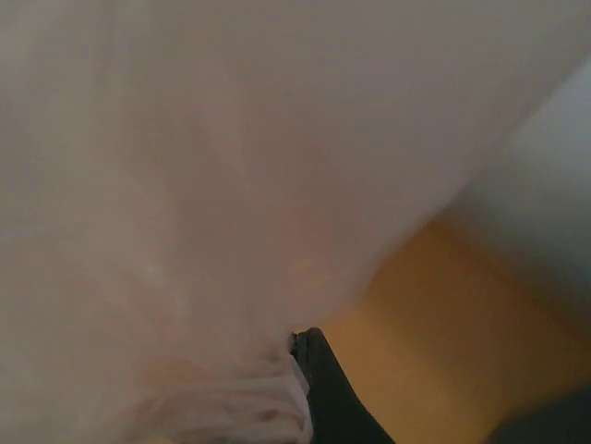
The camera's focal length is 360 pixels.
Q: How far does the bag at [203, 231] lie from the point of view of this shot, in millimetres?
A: Close to 249 millimetres.
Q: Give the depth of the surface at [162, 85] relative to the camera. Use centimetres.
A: 25.8 centimetres, roughly.
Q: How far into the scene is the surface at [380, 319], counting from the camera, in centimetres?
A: I'd say 41.8 centimetres.
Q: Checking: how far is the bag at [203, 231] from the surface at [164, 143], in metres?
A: Looks like 0.067 metres.
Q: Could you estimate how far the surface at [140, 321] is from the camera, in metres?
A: Its depth is about 0.228 metres.
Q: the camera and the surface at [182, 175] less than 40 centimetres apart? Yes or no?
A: yes
